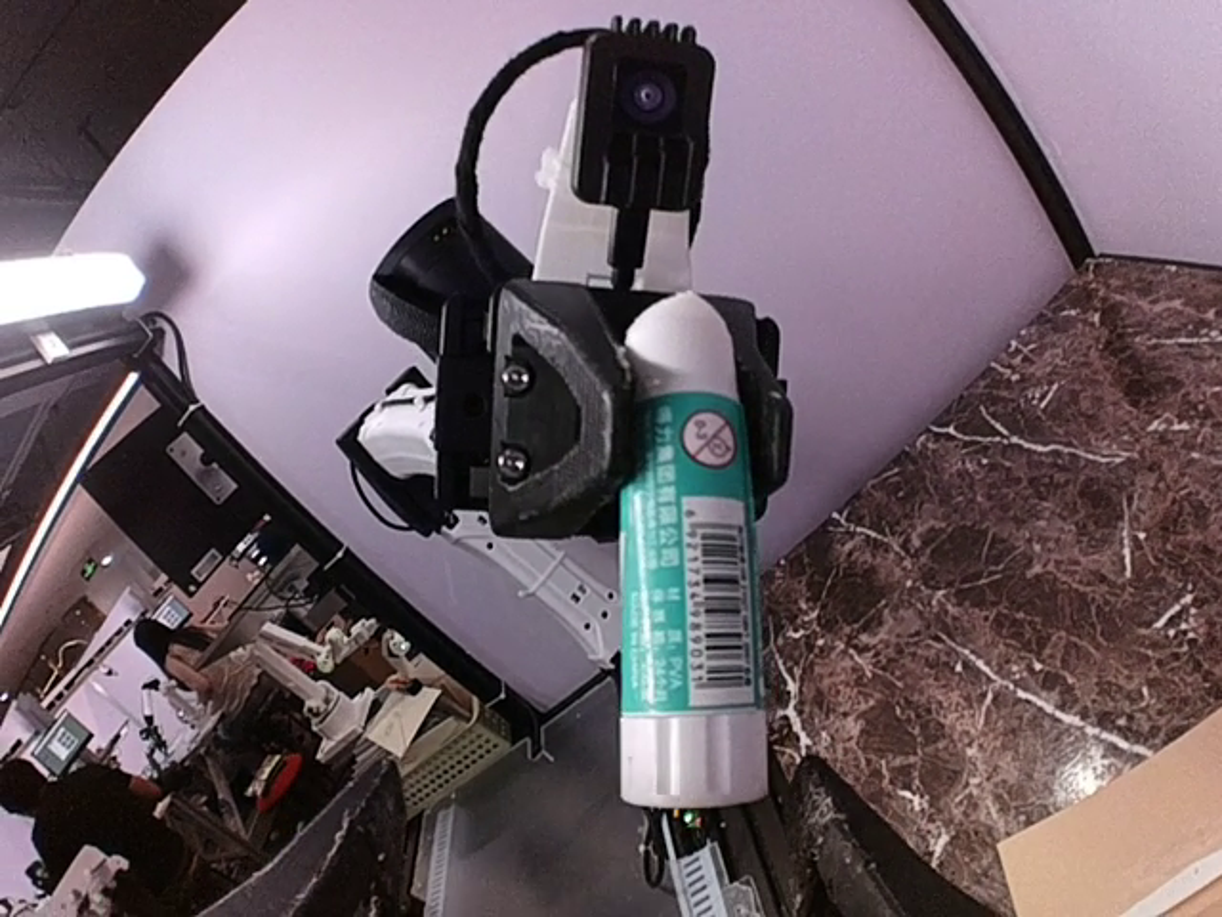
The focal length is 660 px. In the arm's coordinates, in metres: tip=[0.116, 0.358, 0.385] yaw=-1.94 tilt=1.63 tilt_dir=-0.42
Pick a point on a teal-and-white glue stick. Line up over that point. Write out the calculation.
Teal-and-white glue stick: at (694, 725)
Where the gripper would land: (603, 797)
Error right in the picture ≈ 0.020 m
Error up in the picture ≈ 0.001 m
Picture right, in the arm's axes = (cos(yaw), sin(yaw)) = (cos(-1.94), sin(-1.94)) = (-0.361, -0.933)
Picture up, in the arm's axes = (-sin(yaw), cos(yaw)) = (0.933, -0.361)
Move = error right * picture right + error up * picture up = 0.020 * (-0.361, -0.933) + 0.001 * (0.933, -0.361) = (-0.006, -0.019) m
Target = tip + move = (0.116, 0.358) + (-0.006, -0.019) = (0.110, 0.339) m
Length of the move = sqrt((-0.006)^2 + (-0.019)^2) = 0.01992 m
Already lined up (within 0.02 m)? 0.01992 < 0.02, so yes
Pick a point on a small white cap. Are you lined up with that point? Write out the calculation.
Small white cap: at (680, 344)
Where the gripper would land: (603, 797)
Error right in the picture ≈ 0.050 m
Error up in the picture ≈ 0.044 m
Picture right, in the arm's axes = (cos(yaw), sin(yaw)) = (cos(-1.94), sin(-1.94)) = (-0.361, -0.933)
Picture up, in the arm's axes = (-sin(yaw), cos(yaw)) = (0.933, -0.361)
Move = error right * picture right + error up * picture up = 0.050 * (-0.361, -0.933) + 0.044 * (0.933, -0.361) = (0.023, -0.063) m
Target = tip + move = (0.116, 0.358) + (0.023, -0.063) = (0.139, 0.295) m
Length of the move = sqrt(0.023^2 + (-0.063)^2) = 0.067 m
Lined up (within 0.02 m)? 0.067 >= 0.02, so no
